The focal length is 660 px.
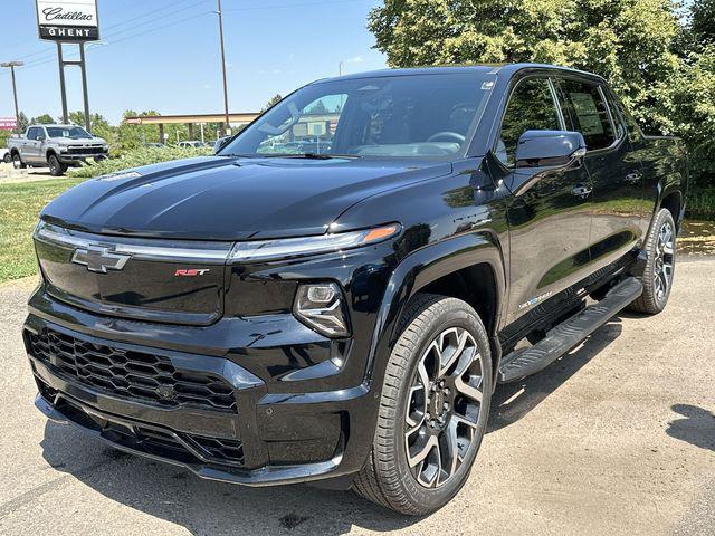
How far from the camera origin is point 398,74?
13.0 feet

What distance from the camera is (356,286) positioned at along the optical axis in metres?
2.26

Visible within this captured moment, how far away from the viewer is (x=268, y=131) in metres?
3.97

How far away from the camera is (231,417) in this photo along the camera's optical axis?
88.3 inches

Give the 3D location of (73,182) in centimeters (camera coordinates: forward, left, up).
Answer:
(1833, 785, 236)

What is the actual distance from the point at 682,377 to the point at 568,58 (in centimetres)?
1288

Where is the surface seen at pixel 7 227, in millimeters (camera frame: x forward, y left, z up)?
(10570, 5580, 650)

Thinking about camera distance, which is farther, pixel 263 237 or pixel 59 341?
pixel 59 341

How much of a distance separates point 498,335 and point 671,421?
123 cm

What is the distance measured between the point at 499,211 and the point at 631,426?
1.50 meters

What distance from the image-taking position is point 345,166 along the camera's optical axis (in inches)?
117

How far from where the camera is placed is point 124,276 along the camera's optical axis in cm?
243

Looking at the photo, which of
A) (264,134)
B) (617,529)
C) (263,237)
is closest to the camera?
(263,237)

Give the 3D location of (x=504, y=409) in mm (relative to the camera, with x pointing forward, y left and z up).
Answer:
(3854, -853, -821)

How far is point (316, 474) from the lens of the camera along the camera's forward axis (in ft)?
7.52

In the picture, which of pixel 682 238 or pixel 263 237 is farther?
pixel 682 238

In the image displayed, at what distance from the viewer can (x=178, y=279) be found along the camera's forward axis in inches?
91.7

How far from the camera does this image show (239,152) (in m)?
3.81

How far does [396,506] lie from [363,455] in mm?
373

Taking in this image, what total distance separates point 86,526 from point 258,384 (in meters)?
1.16

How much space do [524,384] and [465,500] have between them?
148 centimetres

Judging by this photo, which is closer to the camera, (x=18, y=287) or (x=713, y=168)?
(x=18, y=287)

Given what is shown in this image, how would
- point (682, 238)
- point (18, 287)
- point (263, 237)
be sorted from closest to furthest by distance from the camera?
point (263, 237) → point (18, 287) → point (682, 238)
